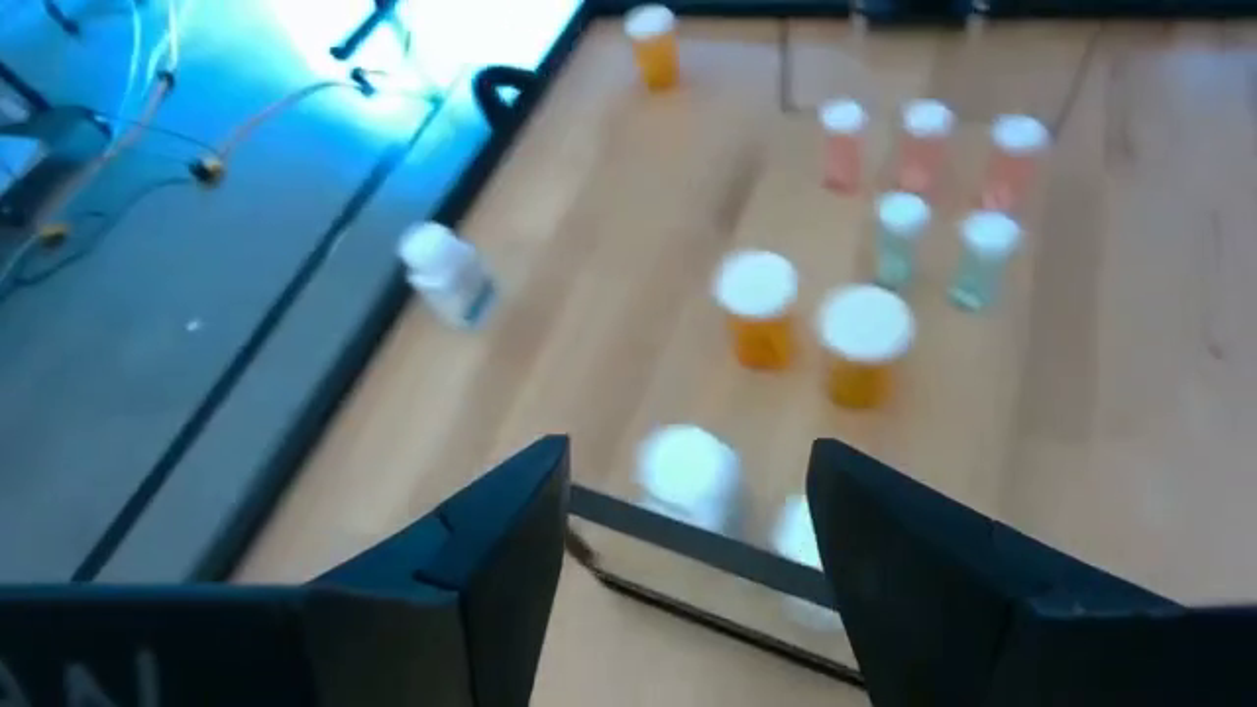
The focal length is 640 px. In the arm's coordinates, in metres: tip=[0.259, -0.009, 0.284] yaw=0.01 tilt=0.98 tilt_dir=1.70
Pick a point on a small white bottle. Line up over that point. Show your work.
Small white bottle: at (446, 273)
Spot straight below the gripper: (751, 704)
Gap right in the image ~ -0.198 m
Gap up in the image ~ 0.289 m
Image right, in the arm's axes = (cos(yaw), sin(yaw)) = (cos(0.01), sin(0.01)) = (1.000, 0.010)
Image up, in the arm's axes = (-sin(yaw), cos(yaw)) = (-0.010, 1.000)
Move = gap right * image right + gap up * image up = -0.198 * (1.000, 0.010) + 0.289 * (-0.010, 1.000) = (-0.201, 0.287) m
Goal = tip + move = (0.259, -0.009) + (-0.201, 0.287) = (0.058, 0.278) m
Length of the move = sqrt((-0.201)**2 + 0.287**2) = 0.350 m
Lined up already (within 0.02 m)? 0.350 >= 0.02, so no
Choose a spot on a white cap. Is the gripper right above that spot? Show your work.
White cap: at (867, 325)
Spot straight below the gripper: (751, 704)
Gap right in the image ~ 0.080 m
Gap up in the image ~ 0.157 m
Image right, in the arm's axes = (cos(yaw), sin(yaw)) = (cos(0.01), sin(0.01)) = (1.000, 0.010)
Image up, in the arm's axes = (-sin(yaw), cos(yaw)) = (-0.010, 1.000)
Move = gap right * image right + gap up * image up = 0.080 * (1.000, 0.010) + 0.157 * (-0.010, 1.000) = (0.078, 0.158) m
Goal = tip + move = (0.259, -0.009) + (0.078, 0.158) = (0.337, 0.149) m
Length of the move = sqrt(0.078**2 + 0.158**2) = 0.176 m
Lined up (within 0.02 m)? 0.176 >= 0.02, so no
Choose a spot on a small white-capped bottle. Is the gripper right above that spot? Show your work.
Small white-capped bottle: at (988, 228)
Spot straight below the gripper: (751, 704)
Gap right in the image ~ 0.155 m
Gap up in the image ~ 0.212 m
Image right, in the arm's axes = (cos(yaw), sin(yaw)) = (cos(0.01), sin(0.01)) = (1.000, 0.010)
Image up, in the arm's axes = (-sin(yaw), cos(yaw)) = (-0.010, 1.000)
Move = gap right * image right + gap up * image up = 0.155 * (1.000, 0.010) + 0.212 * (-0.010, 1.000) = (0.153, 0.214) m
Goal = tip + move = (0.259, -0.009) + (0.153, 0.214) = (0.412, 0.205) m
Length of the move = sqrt(0.153**2 + 0.214**2) = 0.263 m
Lined up (within 0.02 m)? 0.263 >= 0.02, so no
